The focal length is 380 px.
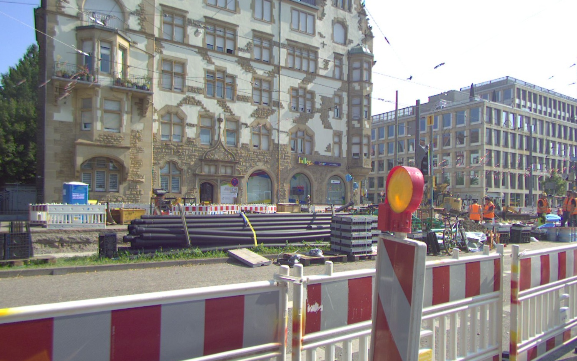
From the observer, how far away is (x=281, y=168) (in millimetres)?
33153

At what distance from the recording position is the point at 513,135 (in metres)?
77.8

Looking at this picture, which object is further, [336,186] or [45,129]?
[336,186]

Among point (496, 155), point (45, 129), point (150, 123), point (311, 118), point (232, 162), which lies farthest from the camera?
point (496, 155)

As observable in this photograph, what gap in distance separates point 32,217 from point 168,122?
39.1 ft

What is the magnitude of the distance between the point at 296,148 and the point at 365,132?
775cm

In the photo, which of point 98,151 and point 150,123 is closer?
point 98,151

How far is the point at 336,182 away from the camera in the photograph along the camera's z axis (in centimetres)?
3788

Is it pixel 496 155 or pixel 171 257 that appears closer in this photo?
pixel 171 257

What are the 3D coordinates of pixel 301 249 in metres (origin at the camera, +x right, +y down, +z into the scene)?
(0.29, 1.48, 8.51)

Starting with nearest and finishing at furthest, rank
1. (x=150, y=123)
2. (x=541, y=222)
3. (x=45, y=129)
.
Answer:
(x=541, y=222) < (x=45, y=129) < (x=150, y=123)

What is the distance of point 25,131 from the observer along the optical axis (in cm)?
4021

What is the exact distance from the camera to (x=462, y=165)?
242 ft

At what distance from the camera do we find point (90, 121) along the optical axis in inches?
923

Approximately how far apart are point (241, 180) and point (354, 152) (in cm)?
1257

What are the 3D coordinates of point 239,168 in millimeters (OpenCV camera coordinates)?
(-4066, -949, 30925)

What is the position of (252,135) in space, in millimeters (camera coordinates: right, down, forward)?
(-3107, -3677, 31982)

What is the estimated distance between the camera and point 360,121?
37497 millimetres

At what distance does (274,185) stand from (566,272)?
28.8m

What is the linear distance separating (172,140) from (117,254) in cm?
2182

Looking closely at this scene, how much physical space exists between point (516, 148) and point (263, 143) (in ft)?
214

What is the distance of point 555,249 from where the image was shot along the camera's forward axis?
419 cm

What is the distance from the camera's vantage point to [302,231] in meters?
9.47
